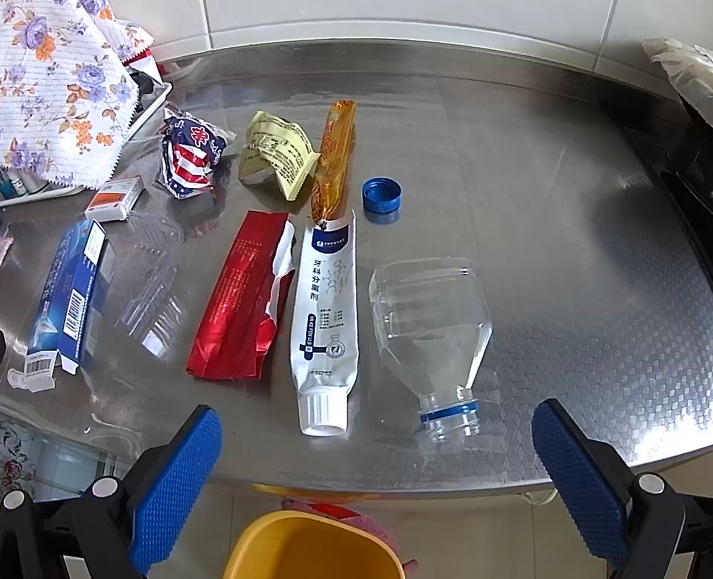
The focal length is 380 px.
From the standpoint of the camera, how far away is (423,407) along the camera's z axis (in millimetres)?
189

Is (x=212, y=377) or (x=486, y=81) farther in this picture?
(x=486, y=81)

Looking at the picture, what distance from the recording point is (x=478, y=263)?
10.69 inches

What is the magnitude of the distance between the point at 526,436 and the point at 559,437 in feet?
0.423

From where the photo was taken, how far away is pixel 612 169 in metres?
0.355

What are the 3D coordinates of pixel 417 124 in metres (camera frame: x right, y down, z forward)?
(0.065, -0.182, 0.388)

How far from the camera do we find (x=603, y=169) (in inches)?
13.87

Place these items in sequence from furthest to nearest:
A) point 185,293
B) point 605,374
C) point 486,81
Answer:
point 486,81 > point 185,293 > point 605,374

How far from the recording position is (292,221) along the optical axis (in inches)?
11.85

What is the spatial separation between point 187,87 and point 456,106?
40.3 centimetres

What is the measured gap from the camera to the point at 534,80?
456 millimetres

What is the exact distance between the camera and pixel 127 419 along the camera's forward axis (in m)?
0.205

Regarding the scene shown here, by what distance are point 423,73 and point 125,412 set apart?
530 millimetres

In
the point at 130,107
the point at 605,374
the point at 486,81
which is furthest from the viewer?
the point at 486,81

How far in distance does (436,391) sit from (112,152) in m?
0.428

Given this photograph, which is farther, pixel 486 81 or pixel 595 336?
pixel 486 81

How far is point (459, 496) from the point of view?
0.188 metres

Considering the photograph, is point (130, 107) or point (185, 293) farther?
point (130, 107)

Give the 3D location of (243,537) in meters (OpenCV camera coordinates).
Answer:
(-0.148, 0.312, 0.393)

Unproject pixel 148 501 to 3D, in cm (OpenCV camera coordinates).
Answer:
(-4.5, 4.4, 6.2)

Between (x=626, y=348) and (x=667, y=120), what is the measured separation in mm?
525

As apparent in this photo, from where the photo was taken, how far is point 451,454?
192 mm

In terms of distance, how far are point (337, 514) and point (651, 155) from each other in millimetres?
781
